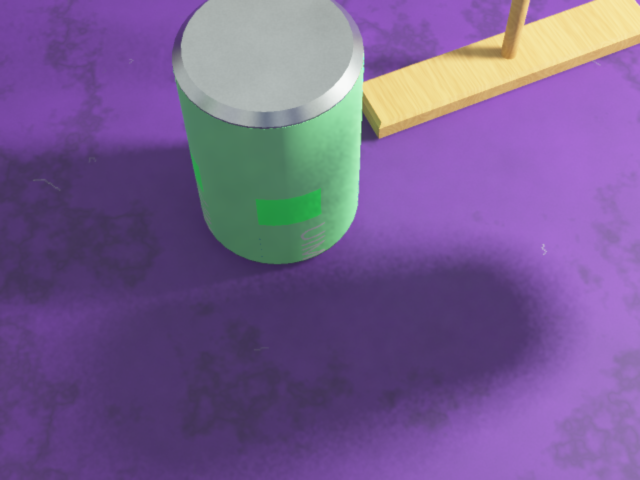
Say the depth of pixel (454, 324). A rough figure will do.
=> 0.44 m.
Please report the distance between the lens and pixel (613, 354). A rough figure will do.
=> 0.43 m.
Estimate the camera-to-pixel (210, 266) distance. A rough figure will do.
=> 0.45 m.
